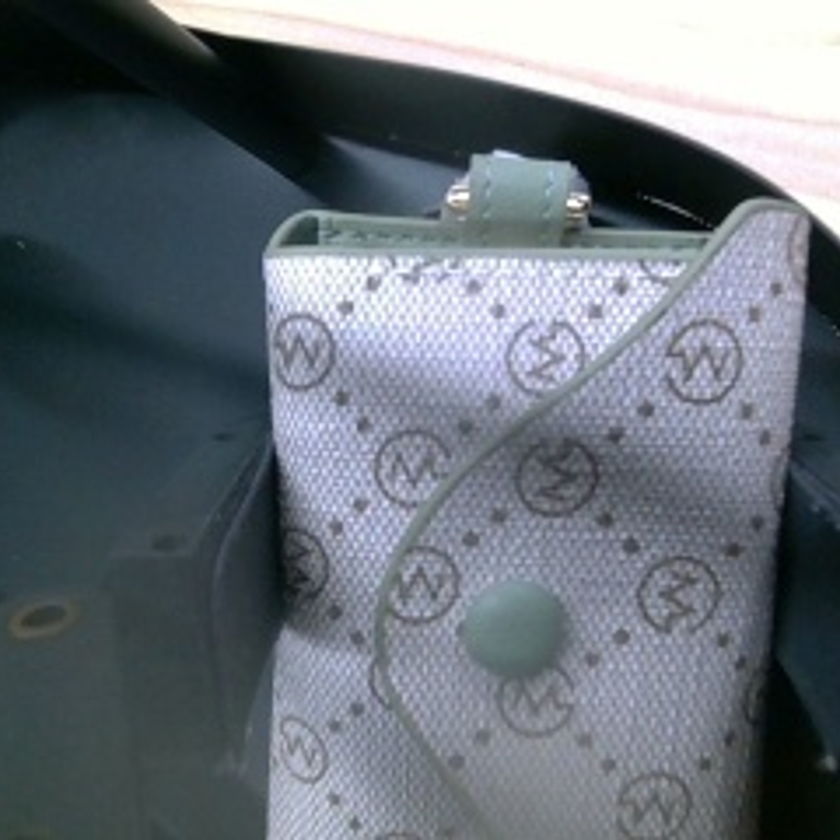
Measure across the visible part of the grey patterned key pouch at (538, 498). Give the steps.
Physical span: about 5.1 cm
Opposite edges: (281, 498), (778, 498)
Span in the image = 778 - 281 = 497 px
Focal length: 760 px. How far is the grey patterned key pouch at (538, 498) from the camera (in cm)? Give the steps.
Distance = focal length * physical span / span in the image = 760 * 5.1 / 497 = 7.8 cm
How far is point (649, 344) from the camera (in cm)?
7.1
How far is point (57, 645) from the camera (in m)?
0.060
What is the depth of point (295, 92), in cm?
14.7
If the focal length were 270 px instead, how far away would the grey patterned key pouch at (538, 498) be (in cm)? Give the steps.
Distance = focal length * physical span / span in the image = 270 * 5.1 / 497 = 2.8 cm
